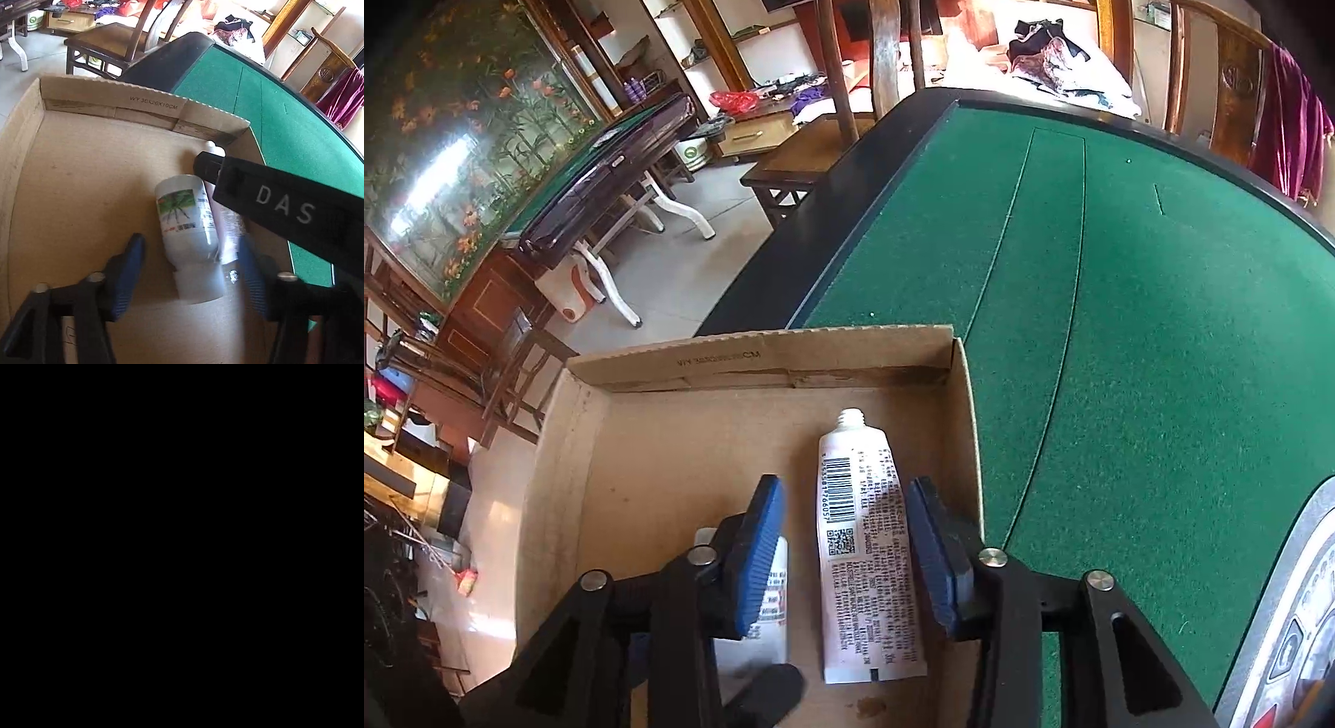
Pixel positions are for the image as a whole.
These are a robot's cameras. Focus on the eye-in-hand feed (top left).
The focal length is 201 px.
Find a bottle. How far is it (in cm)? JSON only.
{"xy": [189, 223], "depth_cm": 11.2}
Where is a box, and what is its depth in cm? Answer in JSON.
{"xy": [114, 105], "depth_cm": 14.8}
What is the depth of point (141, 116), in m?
0.164
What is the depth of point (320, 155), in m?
0.333
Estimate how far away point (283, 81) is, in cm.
45.4
